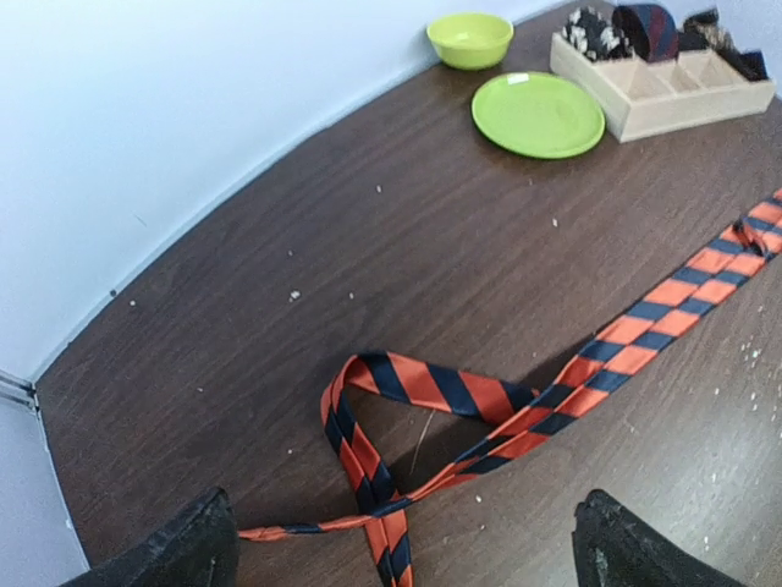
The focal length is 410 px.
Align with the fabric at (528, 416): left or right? right
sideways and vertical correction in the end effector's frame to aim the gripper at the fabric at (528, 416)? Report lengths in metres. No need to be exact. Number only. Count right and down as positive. 0.09, 0.10
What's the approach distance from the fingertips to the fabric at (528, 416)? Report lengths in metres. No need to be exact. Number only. 0.16
